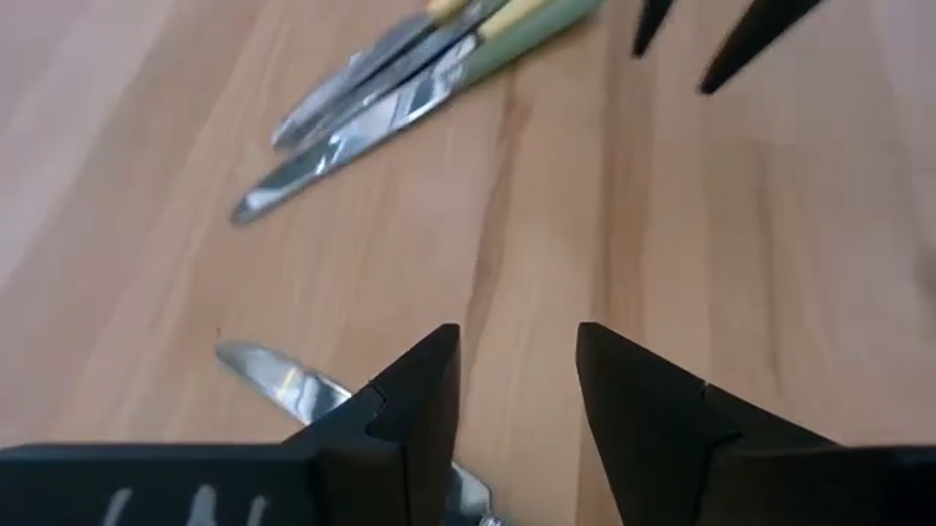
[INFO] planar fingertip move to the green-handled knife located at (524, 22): Right by 1.7 centimetres, up by 9.2 centimetres
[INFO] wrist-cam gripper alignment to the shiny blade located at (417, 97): Left by 3.7 centimetres, up by 5.5 centimetres
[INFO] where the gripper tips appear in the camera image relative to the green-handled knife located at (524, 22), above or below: Below
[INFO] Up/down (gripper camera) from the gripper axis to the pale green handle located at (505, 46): Up
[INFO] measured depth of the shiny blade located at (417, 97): 23.0 centimetres
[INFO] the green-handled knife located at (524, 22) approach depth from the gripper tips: 18.1 centimetres
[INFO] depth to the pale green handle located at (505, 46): 24.1 centimetres
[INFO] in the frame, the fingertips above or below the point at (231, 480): Above
